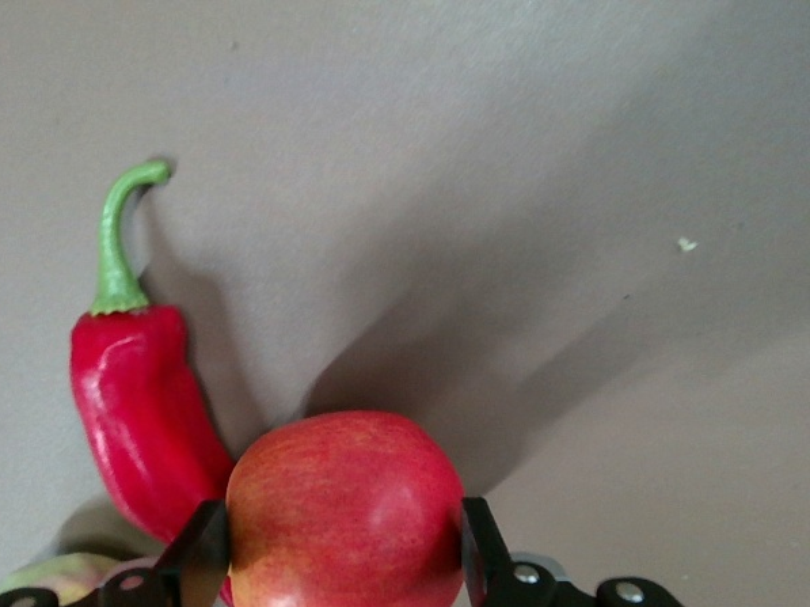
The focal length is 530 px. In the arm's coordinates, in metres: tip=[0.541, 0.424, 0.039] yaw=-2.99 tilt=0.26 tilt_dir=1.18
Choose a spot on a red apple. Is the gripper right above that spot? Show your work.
Red apple: pixel (345, 526)
Where the gripper would land: (344, 519)
Offset right in the image ≈ 0.005 m
Offset up in the image ≈ 0.015 m
Image right, in the arm's axes = (cos(yaw), sin(yaw)) = (cos(-2.99), sin(-2.99)) = (-0.989, -0.151)
Image up, in the arm's axes = (-sin(yaw), cos(yaw)) = (0.151, -0.989)
Move = offset right × image right + offset up × image up = 0.005 × (-0.989, -0.151) + 0.015 × (0.151, -0.989) = (-0.003, -0.016) m
Target = tip + move = (0.541, 0.424) + (-0.003, -0.016) = (0.538, 0.408) m
Length of the move = √((-0.003)² + (-0.016)²) = 0.016 m
Lined up (within 0.02 m)? 0.016 < 0.02, so yes
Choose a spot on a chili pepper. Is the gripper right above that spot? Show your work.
Chili pepper: pixel (139, 408)
Where the gripper would land: (344, 519)
Offset right in the image ≈ -0.064 m
Offset up in the image ≈ 0.033 m
Image right, in the arm's axes = (cos(yaw), sin(yaw)) = (cos(-2.99), sin(-2.99)) = (-0.989, -0.151)
Image up, in the arm's axes = (-sin(yaw), cos(yaw)) = (0.151, -0.989)
Move = offset right × image right + offset up × image up = -0.064 × (-0.989, -0.151) + 0.033 × (0.151, -0.989) = (0.068, -0.023) m
Target = tip + move = (0.541, 0.424) + (0.068, -0.023) = (0.609, 0.401) m
Length of the move = √(0.068² + (-0.023)²) = 0.072 m
Lined up (within 0.02 m)? 0.072 ≥ 0.02, so no
